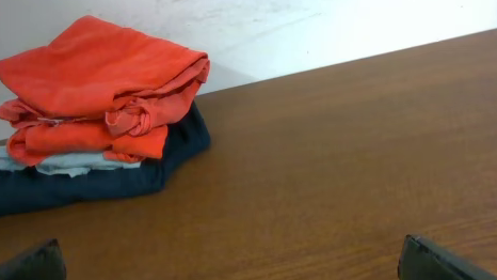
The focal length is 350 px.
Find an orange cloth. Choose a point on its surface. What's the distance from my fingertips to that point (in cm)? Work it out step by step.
Where the fingertips would meet: pixel (231, 254), depth ≈ 9.5 cm
Orange cloth: pixel (103, 84), depth ≈ 36.9 cm
Ahead = object depth − fingertip depth = 36.9 − 9.5 = 27.4 cm
Right of the fingertips ≈ -13.9 cm
Down from the fingertips ≈ -8.4 cm
Total distance = √(ahead² + right² + down²) = √(27.4² + (-13.9)² + (-8.4)²) = 31.9 cm
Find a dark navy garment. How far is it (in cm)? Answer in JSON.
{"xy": [2, 191], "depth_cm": 41.4}
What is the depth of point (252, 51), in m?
0.597
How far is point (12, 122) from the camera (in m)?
0.397
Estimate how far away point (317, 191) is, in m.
0.352
